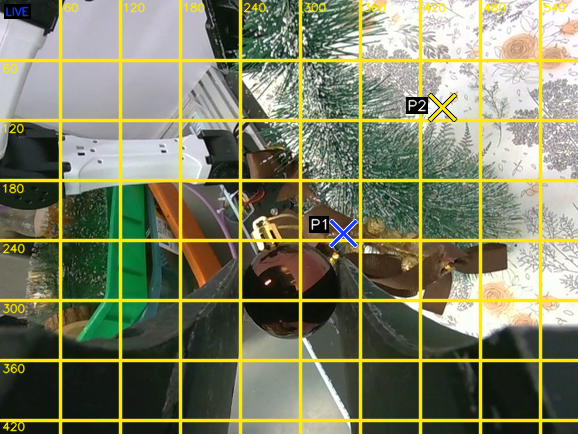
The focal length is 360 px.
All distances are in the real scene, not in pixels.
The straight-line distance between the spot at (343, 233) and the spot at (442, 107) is 37.6 cm.
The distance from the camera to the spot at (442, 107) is 50.5 cm.
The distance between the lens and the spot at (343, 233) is 22.5 cm.
